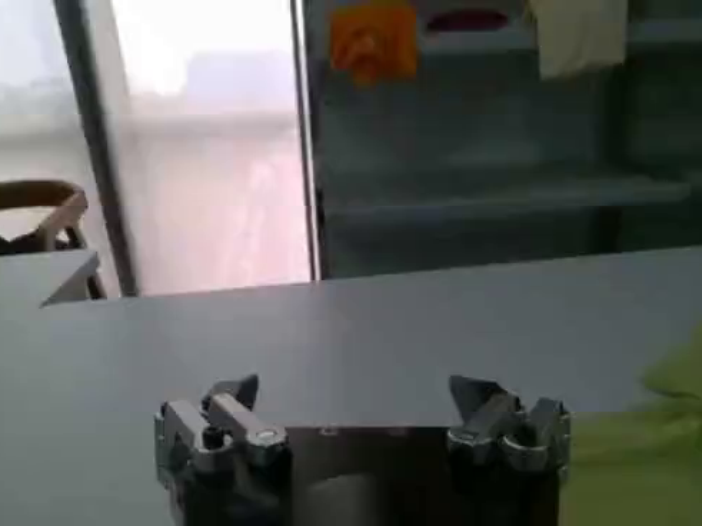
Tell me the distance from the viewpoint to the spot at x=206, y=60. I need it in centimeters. That's 146.9 centimeters.
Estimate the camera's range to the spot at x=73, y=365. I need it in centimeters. About 41.3 centimeters.
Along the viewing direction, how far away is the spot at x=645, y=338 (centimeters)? Depth: 42.4 centimeters.
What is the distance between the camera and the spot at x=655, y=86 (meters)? 1.283 meters from the camera.
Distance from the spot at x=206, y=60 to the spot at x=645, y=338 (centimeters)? Best guess: 144.9 centimeters.
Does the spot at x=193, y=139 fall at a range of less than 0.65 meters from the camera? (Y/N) N
